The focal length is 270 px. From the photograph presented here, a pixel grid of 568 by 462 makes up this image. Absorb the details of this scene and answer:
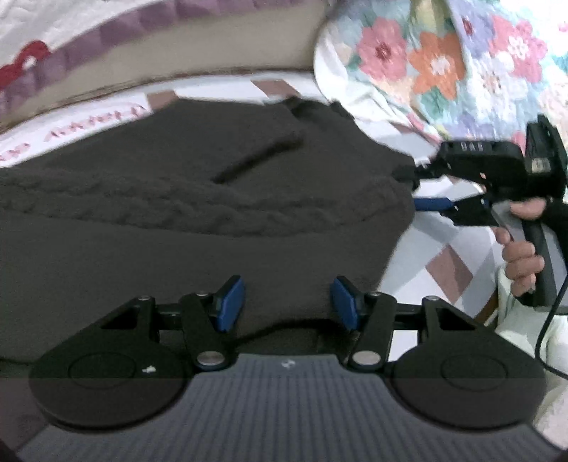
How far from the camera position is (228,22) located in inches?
13.34

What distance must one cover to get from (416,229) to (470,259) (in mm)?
93

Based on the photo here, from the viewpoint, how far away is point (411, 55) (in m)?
0.49

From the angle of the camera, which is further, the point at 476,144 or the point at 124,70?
the point at 124,70

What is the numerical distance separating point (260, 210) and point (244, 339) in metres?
0.10

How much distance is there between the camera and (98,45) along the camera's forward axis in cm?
24.6

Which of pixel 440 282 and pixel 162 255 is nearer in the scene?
pixel 162 255

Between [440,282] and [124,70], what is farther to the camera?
[124,70]

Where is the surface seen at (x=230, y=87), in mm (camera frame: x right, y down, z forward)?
(-89, -209, 379)

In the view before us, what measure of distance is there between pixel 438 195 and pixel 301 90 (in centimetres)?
29.1

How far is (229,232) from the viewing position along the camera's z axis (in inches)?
7.26

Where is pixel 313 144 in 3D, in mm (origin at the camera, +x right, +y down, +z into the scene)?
(32, -86, 296)

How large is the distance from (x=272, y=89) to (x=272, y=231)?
0.31 metres

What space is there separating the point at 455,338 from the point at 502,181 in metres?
0.18

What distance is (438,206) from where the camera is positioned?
0.26m

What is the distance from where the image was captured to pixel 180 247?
162mm

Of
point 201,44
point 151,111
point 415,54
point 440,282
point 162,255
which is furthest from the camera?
point 415,54

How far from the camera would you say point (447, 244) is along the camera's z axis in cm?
27.9

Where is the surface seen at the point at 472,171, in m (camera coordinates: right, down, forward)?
(0.156, -0.040, 0.179)

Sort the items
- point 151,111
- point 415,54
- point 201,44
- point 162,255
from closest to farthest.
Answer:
1. point 162,255
2. point 151,111
3. point 201,44
4. point 415,54

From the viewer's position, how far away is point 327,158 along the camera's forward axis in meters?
0.28

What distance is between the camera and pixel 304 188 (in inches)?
9.54

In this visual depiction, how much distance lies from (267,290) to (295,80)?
1.436 feet
